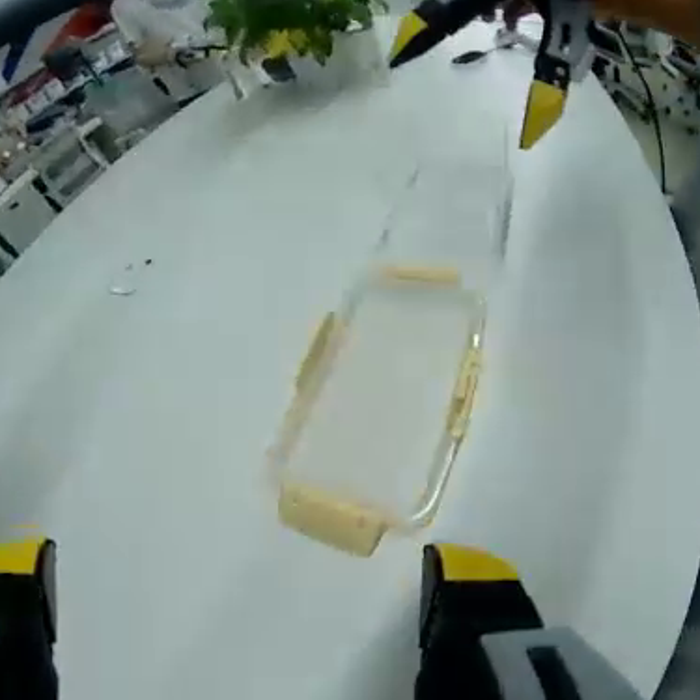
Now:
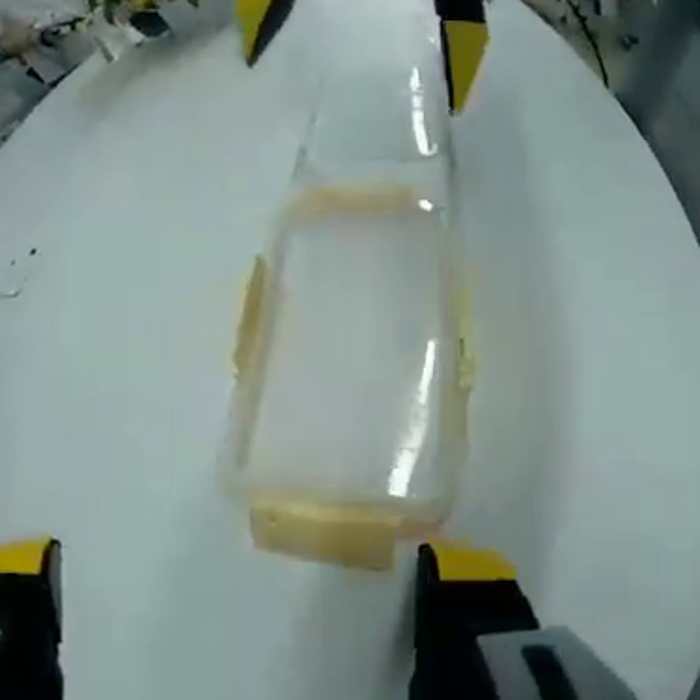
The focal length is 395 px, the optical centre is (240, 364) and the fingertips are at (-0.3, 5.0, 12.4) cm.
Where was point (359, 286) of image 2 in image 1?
[402, 346]
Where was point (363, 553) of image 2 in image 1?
[354, 537]
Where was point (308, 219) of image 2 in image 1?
[379, 286]
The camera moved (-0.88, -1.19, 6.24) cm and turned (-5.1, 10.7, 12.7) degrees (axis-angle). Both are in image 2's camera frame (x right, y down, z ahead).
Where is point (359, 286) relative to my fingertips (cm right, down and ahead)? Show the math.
Same point in image 1: (402, 346)
Lens distortion: too large to triangulate
Estimated depth ≈ 19.8 cm
Right of the camera ≈ 6.3 cm
Down from the camera ≈ -4.1 cm
Offset = (right, down, depth) - fingertips = (6.3, -4.1, 19.8) - (-0.3, 5.0, 12.4) = (6.6, -9.1, 7.4) cm
If I closed now, would that point be between the fingertips? no
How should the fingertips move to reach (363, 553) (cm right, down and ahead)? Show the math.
Same point in image 1: (354, 537)
Lens distortion: large, but it mostly cancels out here
Corrected for the turn = (354, 537) rotated by (5.1, -10.7, -12.7) degrees = (304, 472)
Parallax in y = 472 - 553 = -81 px
Pixels from centre = 472 - 364 = 108 px
Depth = (focal length · move down - pixels from centre · move ahead) / parallax = (395 · (-1.19) - 108 · 6.24) / (-81) = (-470.05 - 673.92) / (-81) = -1143.97 / (-81) = 14.1 cm
Right of the camera ≈ 5.0 cm
Down from the camera ≈ 7.6 cm
Offset = (right, down, depth) - fingertips = (5.0, 7.6, 14.1) - (-0.3, 5.0, 12.4) = (5.3, 2.6, 1.7) cm
If I closed now, would that point be between the fingertips? no
